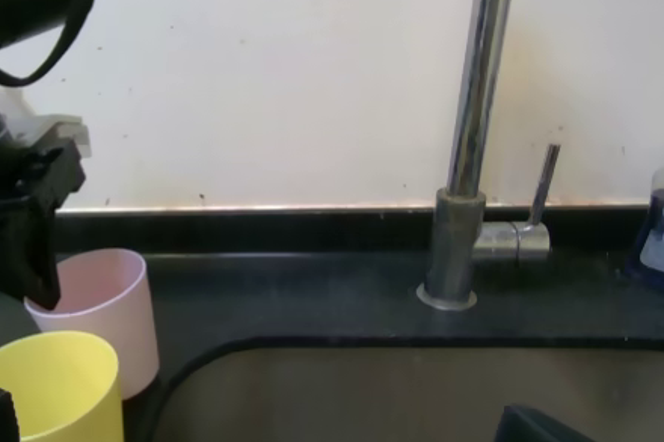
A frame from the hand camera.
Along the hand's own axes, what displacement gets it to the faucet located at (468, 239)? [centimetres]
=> right 15.7 centimetres, down 9.8 centimetres and forward 27.3 centimetres
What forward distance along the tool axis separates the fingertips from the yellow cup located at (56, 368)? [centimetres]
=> approx. 12.8 centimetres
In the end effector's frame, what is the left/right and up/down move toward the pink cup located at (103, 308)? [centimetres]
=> left 9.4 centimetres and down 9.0 centimetres
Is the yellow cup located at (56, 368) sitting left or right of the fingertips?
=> left
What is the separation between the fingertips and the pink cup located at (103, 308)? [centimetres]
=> approx. 20.7 centimetres
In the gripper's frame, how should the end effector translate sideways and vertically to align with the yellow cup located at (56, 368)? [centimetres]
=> left 11.2 centimetres and down 10.5 centimetres
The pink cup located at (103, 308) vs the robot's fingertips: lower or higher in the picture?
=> higher
